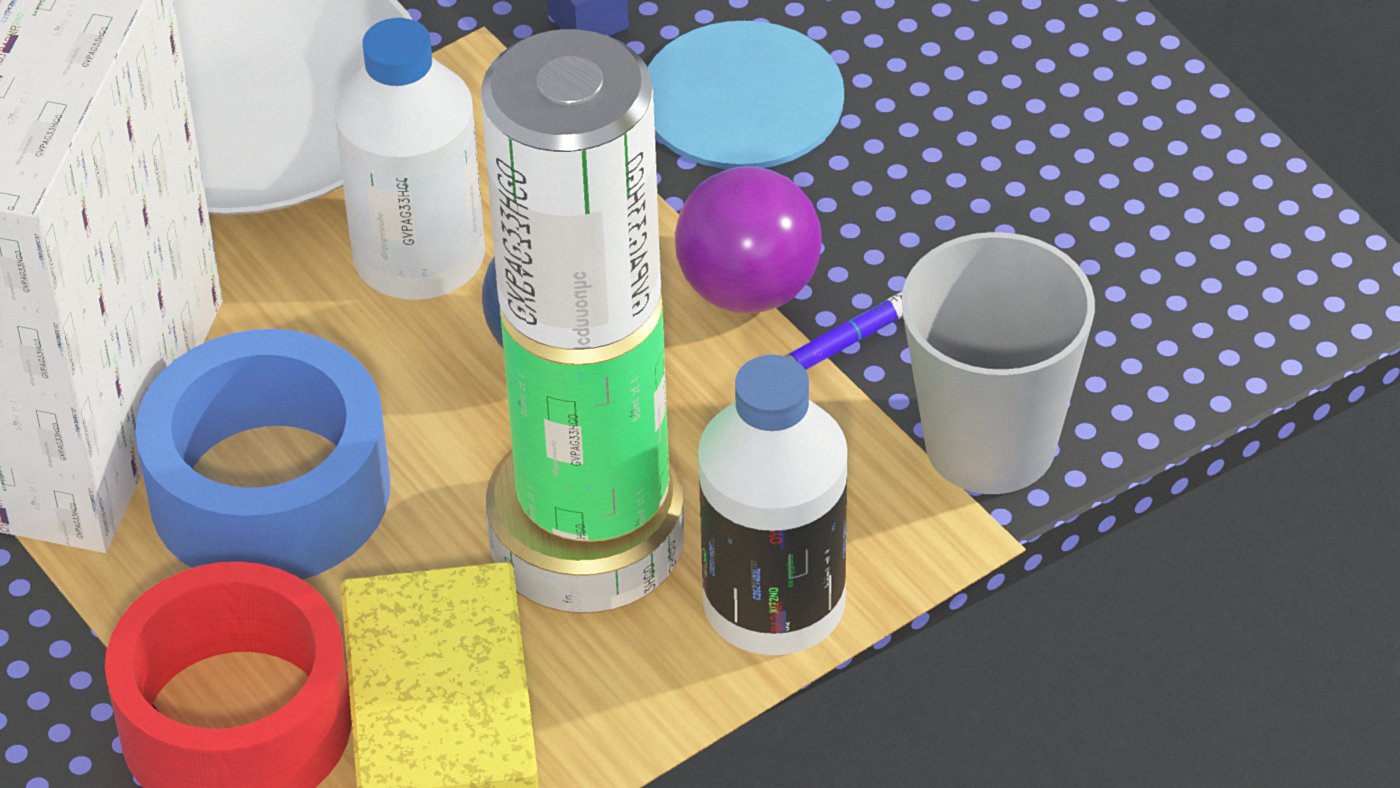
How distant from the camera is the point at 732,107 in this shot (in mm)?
1917

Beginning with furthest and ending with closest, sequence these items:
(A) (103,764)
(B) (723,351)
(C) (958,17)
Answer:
(C) (958,17)
(B) (723,351)
(A) (103,764)

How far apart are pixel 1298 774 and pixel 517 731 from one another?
2.855 feet

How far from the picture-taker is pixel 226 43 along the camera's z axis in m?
1.95

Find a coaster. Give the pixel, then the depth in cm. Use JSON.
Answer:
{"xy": [744, 94], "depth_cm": 192.3}

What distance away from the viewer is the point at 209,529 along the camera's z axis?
5.616ft

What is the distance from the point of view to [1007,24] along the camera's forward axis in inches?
77.03

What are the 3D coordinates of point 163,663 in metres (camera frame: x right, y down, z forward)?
(-0.226, 0.114, 1.691)

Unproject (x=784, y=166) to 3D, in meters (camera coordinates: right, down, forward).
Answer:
(0.040, -0.108, 1.896)

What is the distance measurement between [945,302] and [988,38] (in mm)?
243

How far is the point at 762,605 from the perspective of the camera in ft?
5.51

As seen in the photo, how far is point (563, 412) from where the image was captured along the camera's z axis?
163.6cm

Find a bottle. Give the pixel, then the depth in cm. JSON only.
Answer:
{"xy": [409, 167], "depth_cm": 177.9}

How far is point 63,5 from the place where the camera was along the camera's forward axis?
1.67 m

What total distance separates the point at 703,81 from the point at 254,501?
355 mm

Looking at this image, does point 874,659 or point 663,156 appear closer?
point 663,156

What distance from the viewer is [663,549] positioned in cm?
171.1

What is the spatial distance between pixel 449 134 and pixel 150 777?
1.058 ft

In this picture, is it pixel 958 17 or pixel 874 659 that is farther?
pixel 874 659
